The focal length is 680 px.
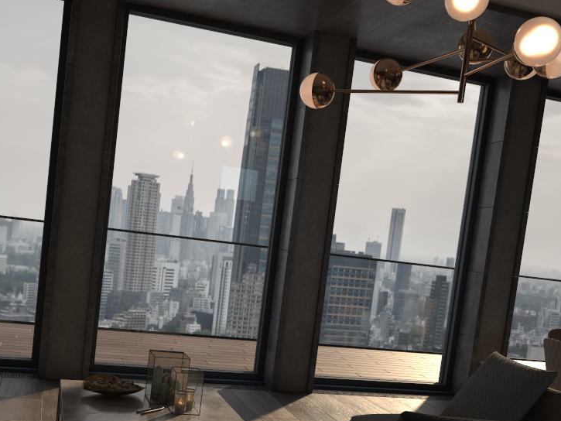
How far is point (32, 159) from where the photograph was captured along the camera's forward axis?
17.6 ft

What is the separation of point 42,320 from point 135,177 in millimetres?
1381

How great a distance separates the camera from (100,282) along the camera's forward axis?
548 centimetres

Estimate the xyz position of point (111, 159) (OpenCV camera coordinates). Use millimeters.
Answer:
(-1358, -412, 5528)

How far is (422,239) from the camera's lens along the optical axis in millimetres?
6477

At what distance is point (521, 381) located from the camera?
3.52 meters

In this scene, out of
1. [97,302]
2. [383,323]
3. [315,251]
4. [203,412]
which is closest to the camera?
[203,412]

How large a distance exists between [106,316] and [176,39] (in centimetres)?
234

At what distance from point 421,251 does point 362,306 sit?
30.5 inches

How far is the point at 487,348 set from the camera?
21.0 ft

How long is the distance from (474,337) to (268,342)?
1944 mm

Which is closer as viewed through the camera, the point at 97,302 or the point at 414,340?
the point at 97,302

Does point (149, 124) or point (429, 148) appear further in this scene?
point (429, 148)

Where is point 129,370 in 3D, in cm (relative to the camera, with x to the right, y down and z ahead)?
(-126, 133, 555)

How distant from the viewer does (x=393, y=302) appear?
6.38 meters

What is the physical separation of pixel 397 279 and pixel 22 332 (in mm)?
3349

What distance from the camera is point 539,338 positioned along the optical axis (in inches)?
272

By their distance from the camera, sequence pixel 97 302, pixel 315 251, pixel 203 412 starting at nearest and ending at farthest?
pixel 203 412 → pixel 97 302 → pixel 315 251

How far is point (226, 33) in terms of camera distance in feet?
19.3

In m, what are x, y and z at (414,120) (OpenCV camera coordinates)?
(1.21, -0.81, 6.45)

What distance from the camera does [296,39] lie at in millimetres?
6038

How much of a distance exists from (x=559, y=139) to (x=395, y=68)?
3.49m
